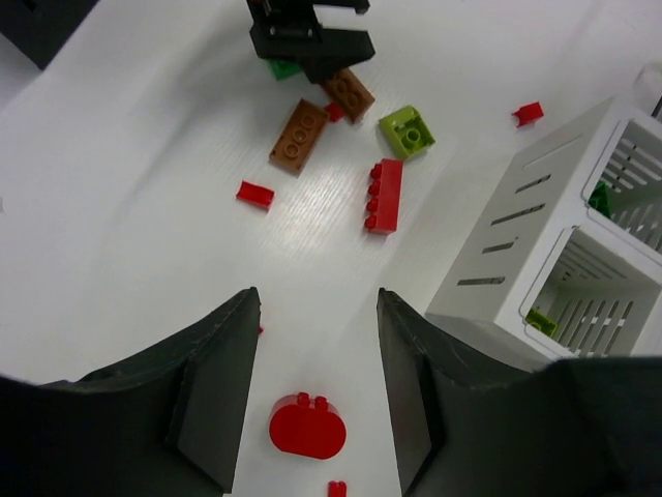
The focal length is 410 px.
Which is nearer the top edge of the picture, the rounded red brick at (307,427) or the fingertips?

The fingertips.

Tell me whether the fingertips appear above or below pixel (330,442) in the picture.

Above.

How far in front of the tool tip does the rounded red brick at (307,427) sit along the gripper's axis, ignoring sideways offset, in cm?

Roughly 1.8 cm.

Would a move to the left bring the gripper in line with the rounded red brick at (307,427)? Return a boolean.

True

